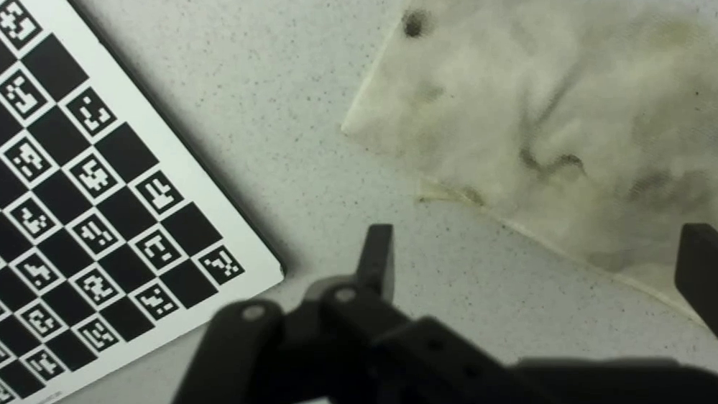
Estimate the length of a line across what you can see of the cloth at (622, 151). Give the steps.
Actual size ≈ 16.5 cm
Edge pixels: (582, 260), (676, 5)
Apparent size = √((676 − 582)² + (260 − 5)²) = 272 px
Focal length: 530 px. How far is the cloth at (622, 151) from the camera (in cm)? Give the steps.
Depth = focal length × actual size / apparent size = 530 × 16.5 / 272 = 32.2 cm
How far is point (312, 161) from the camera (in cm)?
33.7
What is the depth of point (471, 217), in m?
0.344
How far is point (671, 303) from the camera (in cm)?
36.1
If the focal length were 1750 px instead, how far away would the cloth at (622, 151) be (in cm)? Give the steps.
Depth = focal length × actual size / apparent size = 1750 × 16.5 / 272 = 106.2 cm
